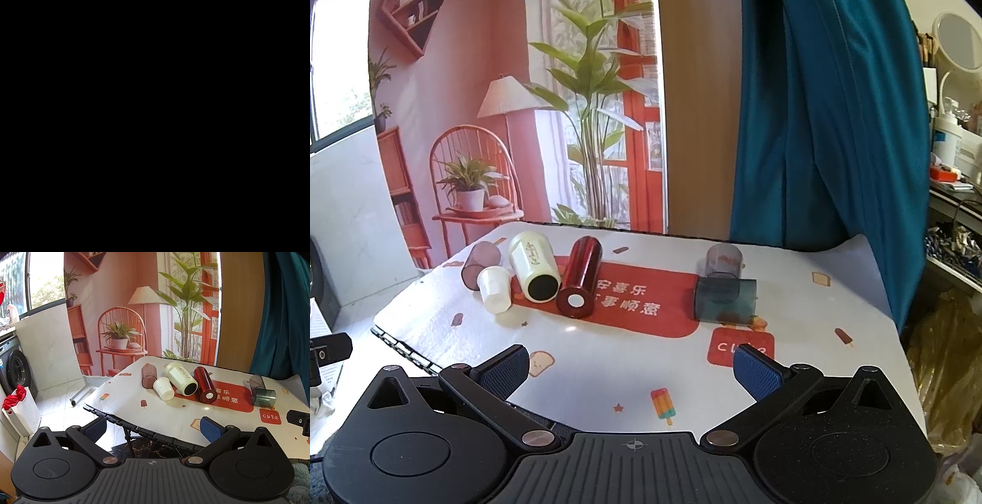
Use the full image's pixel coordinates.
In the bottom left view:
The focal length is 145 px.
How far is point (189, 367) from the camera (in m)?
0.737
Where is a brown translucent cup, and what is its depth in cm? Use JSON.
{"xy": [148, 376], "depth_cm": 55.8}
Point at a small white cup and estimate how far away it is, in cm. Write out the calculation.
Pixel: (163, 388)
Edges: (159, 378), (168, 400)
Size in the image = √((168 - 159)² + (400 - 378)²) = 24 px
True size ≈ 8.7 cm
Distance = focal length · true size / size in the image = 145 · 8.7 / 24 = 52.6 cm
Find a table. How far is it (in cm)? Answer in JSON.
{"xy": [120, 405], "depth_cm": 50.5}
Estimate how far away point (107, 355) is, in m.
1.171
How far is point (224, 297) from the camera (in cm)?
67.9
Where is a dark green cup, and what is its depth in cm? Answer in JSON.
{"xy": [264, 397], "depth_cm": 41.4}
